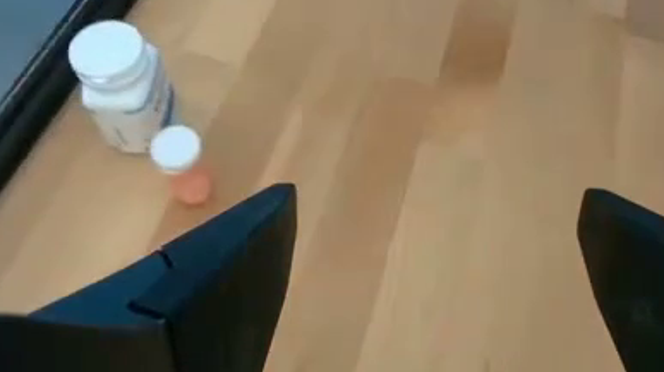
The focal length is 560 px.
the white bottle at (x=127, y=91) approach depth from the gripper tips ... 8in.
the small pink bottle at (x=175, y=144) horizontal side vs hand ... Left.
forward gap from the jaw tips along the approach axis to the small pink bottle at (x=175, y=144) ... 7in.
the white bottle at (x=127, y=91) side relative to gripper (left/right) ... Left.
